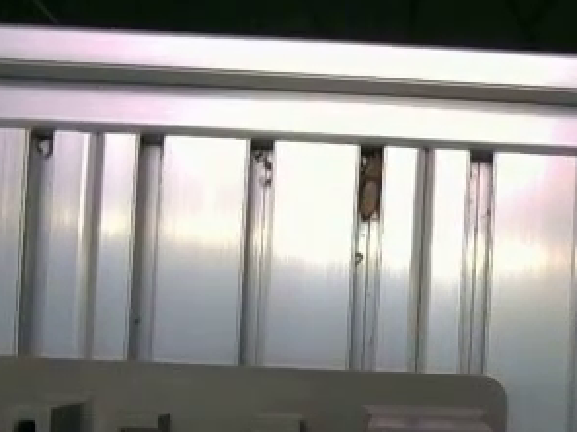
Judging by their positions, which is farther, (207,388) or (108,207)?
(108,207)

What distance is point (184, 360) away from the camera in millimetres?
282

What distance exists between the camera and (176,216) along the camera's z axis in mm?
292

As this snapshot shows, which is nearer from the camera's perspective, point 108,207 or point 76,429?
point 76,429

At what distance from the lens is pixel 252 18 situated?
46.24 inches

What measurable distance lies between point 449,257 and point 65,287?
139 millimetres

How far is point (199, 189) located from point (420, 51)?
9.4 cm

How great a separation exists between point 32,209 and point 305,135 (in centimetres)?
10.3

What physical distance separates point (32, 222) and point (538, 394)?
0.19 meters

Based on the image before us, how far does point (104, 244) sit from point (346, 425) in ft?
0.36

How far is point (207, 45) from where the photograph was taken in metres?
0.30

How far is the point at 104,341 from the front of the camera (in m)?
0.29

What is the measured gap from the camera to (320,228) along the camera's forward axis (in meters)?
0.28

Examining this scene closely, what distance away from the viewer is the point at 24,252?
29.9 cm

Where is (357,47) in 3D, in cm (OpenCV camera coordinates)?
(2.6, -6.1, 29.1)

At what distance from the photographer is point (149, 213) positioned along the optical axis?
0.30 meters

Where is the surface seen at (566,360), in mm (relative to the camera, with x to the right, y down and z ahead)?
(99, 52, 264)

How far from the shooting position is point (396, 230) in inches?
11.05

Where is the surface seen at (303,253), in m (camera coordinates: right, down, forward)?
(0.006, 0.014, 0.283)

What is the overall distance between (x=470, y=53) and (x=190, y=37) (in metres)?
0.10
